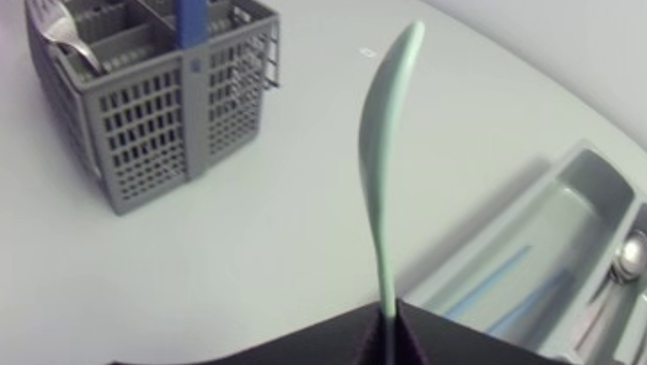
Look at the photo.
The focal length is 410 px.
measured depth of the grey organizer at column 553, row 234 (centimetres): 33.7
measured depth of pixel column 279, row 120 (centimetres): 37.6
measured depth of pixel column 400, row 189 (centimetres): 34.3
measured depth of pixel column 397, row 0 (centimetres): 64.7
measured depth of pixel column 470, row 200 (centimetres): 35.0
measured depth of pixel column 100, row 303 (centimetres): 23.0
